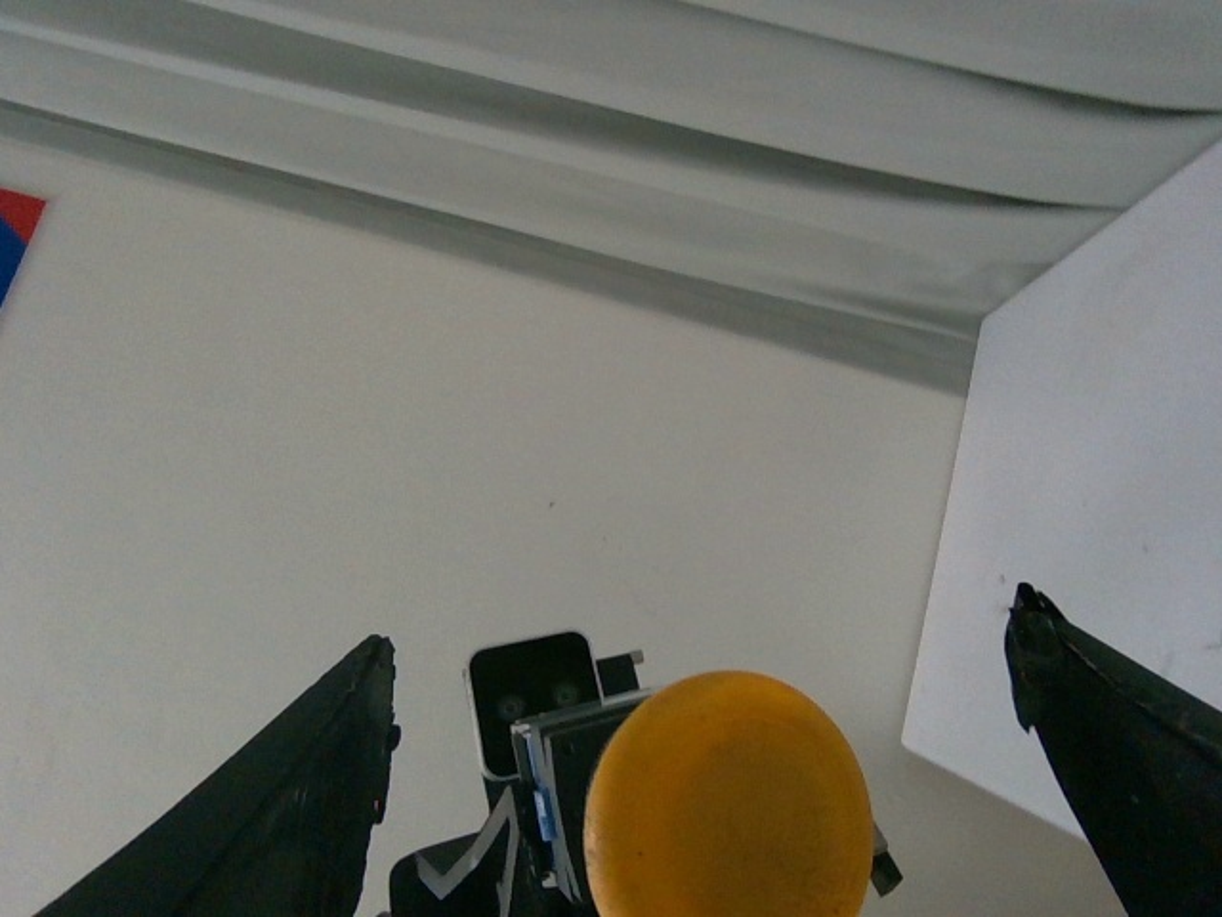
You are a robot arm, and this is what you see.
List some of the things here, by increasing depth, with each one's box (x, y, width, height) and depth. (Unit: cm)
1. orange ball: [584, 672, 289, 245], 8.3 cm
2. white board: [903, 145, 319, 688], 57.4 cm
3. white curtain: [0, 0, 1222, 384], 59.5 cm
4. red and blue object: [0, 189, 46, 117], 83.5 cm

